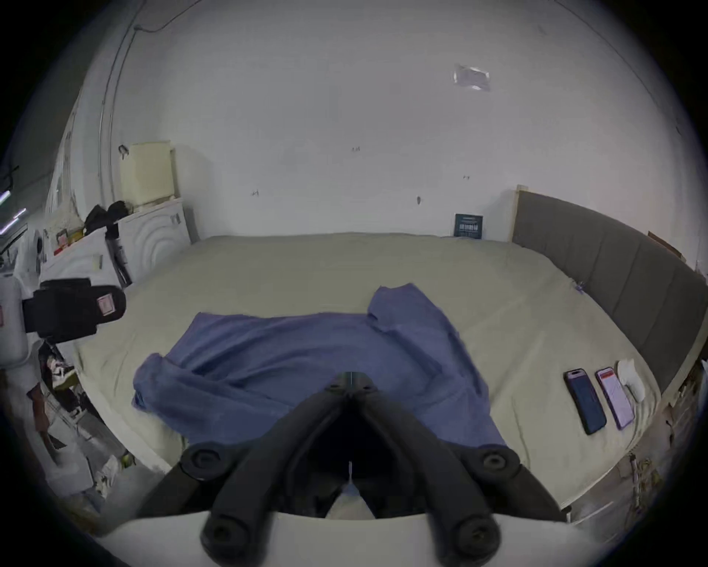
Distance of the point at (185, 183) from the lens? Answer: 1.147 m.
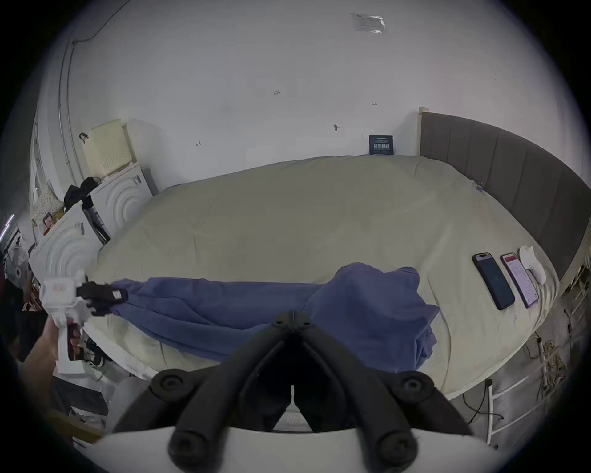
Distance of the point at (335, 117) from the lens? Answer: 0.924 m.
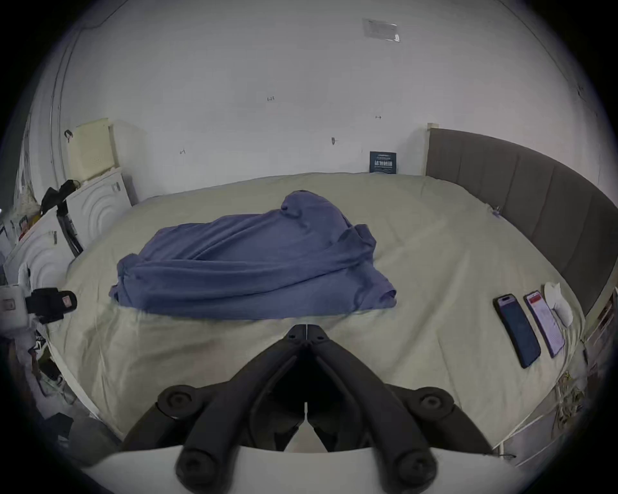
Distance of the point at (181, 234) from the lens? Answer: 0.441 m.
